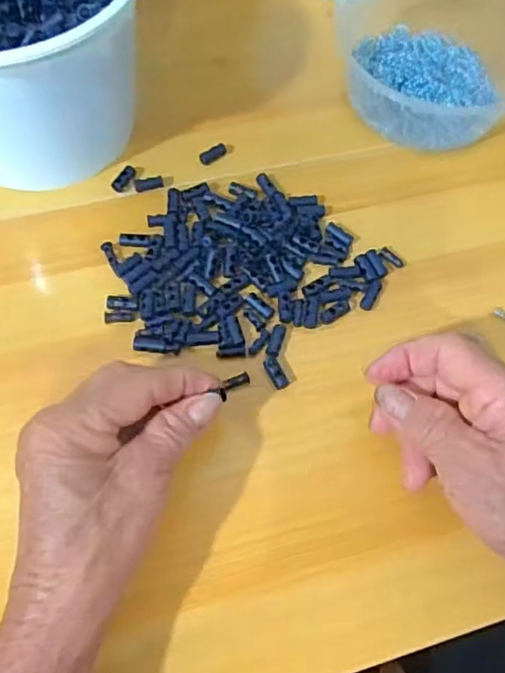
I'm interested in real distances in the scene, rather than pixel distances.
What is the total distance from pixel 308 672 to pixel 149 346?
17.9cm

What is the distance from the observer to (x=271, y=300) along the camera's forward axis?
13.51 inches

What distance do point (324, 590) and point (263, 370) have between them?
0.380 ft

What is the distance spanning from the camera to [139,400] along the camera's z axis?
10.34 inches

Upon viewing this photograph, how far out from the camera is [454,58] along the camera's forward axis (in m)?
0.424

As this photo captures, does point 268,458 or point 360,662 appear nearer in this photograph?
point 360,662

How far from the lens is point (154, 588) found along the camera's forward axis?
0.938 ft

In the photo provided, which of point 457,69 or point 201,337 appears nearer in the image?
point 201,337

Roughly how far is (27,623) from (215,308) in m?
0.183

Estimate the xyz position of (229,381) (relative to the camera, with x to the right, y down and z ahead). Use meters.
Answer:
(-0.013, 0.025, 0.323)

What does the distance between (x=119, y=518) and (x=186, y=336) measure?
0.121 m

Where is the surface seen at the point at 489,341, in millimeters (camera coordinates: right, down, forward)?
(138, 3, 340)

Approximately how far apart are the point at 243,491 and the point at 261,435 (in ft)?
0.100

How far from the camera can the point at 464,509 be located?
0.825ft

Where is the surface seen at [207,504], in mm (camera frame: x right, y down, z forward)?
(-23, 87, 304)

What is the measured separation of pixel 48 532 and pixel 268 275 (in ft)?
0.612

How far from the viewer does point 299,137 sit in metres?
0.398

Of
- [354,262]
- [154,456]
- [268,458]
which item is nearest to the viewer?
[154,456]

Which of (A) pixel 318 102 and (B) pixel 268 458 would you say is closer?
(B) pixel 268 458

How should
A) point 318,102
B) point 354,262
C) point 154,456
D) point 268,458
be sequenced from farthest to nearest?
point 318,102 → point 354,262 → point 268,458 → point 154,456

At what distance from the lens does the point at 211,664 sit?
262mm

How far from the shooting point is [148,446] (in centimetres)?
25.7

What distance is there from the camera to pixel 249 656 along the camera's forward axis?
26.6 cm
